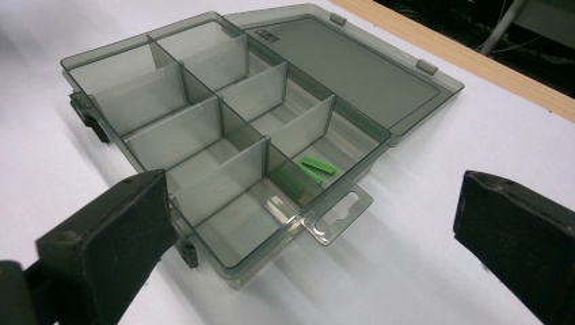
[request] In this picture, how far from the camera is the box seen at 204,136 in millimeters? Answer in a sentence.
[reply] Measured from the camera, the box seen at 204,136 is 210 millimetres away.
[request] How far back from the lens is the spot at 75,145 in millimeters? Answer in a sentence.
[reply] Relative to the camera, the spot at 75,145 sits at a depth of 212 millimetres.
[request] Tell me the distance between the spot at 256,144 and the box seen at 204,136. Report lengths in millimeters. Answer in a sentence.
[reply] The segment joining the spot at 256,144 and the box seen at 204,136 has a length of 57 millimetres.
